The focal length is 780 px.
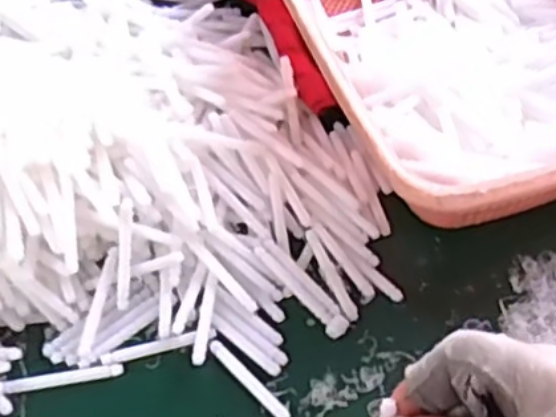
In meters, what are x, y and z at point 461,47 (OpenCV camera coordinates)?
(0.117, -0.104, 0.484)

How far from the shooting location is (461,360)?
0.28 meters

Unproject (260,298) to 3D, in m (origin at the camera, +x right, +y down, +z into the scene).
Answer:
(-0.008, 0.049, 0.437)

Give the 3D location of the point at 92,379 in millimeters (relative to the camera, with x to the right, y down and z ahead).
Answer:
(-93, 88, 430)

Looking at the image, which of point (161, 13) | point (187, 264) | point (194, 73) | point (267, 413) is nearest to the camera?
point (267, 413)

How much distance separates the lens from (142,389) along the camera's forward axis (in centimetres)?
42.2

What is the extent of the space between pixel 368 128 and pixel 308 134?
81 mm

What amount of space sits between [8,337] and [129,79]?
0.16 metres

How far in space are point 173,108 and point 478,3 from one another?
212 millimetres

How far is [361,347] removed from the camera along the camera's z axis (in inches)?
16.42

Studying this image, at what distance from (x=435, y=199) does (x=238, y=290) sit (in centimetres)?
12.5

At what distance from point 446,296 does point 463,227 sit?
0.138ft

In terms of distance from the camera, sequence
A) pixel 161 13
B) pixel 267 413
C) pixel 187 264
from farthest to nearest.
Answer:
pixel 161 13
pixel 187 264
pixel 267 413

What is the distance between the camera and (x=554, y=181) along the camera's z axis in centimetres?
37.5

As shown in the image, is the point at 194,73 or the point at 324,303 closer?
the point at 324,303

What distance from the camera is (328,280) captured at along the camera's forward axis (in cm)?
43.7

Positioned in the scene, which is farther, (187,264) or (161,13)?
(161,13)

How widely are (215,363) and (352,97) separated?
0.519 feet

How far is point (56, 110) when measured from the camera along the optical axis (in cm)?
47.3

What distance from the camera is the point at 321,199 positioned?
458 mm

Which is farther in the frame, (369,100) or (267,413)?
(369,100)

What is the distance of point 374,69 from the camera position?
1.569ft

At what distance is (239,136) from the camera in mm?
476
